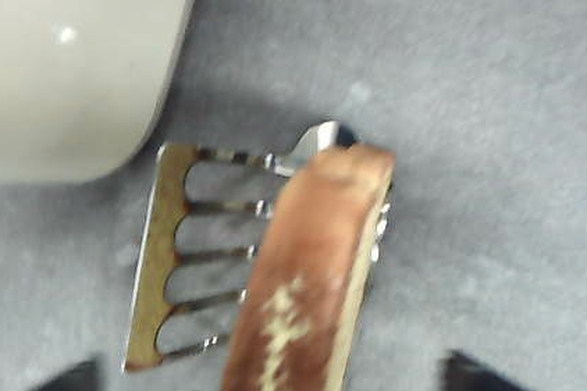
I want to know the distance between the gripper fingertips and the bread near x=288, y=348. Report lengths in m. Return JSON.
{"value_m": 0.028}

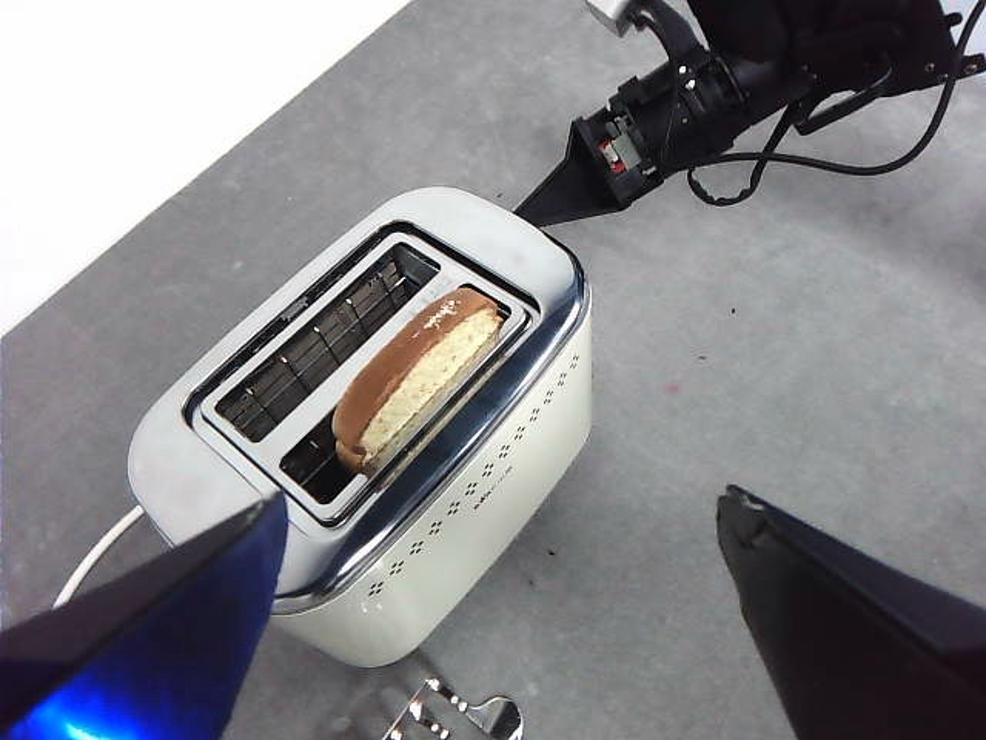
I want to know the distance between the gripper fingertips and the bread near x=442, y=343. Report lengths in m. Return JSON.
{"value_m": 0.196}

